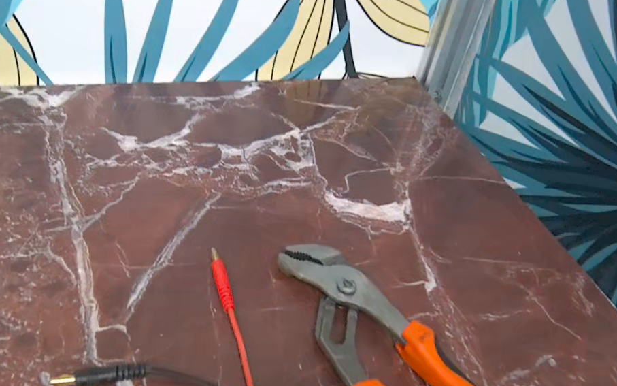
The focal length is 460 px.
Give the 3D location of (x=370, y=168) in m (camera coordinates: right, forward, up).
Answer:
(0.048, 0.396, 0.018)

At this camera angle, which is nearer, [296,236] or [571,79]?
[296,236]

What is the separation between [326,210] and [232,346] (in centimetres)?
13.1

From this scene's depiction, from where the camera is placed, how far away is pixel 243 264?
293 mm

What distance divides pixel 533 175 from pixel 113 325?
0.393 meters

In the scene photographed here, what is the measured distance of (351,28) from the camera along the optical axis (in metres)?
0.520

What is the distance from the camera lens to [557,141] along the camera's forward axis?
17.08 inches

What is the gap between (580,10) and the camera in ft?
1.345

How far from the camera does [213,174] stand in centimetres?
35.7

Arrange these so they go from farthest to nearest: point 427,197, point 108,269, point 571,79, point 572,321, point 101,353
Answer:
point 571,79, point 427,197, point 572,321, point 108,269, point 101,353

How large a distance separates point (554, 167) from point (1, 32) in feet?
1.701

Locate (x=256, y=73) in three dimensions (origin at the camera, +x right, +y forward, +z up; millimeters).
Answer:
(-61, 513, 121)

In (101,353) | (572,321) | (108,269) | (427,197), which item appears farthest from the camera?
(427,197)

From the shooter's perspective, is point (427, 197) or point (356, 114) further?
point (356, 114)

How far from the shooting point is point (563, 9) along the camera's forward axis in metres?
0.427

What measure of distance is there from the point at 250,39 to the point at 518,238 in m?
0.311

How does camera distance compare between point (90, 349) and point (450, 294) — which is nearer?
point (90, 349)

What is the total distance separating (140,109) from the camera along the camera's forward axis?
40.8 centimetres

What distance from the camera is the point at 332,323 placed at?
0.856ft

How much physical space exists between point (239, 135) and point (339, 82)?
0.486 feet

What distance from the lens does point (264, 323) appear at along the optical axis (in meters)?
0.260

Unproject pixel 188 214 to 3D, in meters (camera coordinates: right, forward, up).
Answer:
(-0.087, 0.319, -0.015)

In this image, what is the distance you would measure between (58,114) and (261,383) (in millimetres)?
293
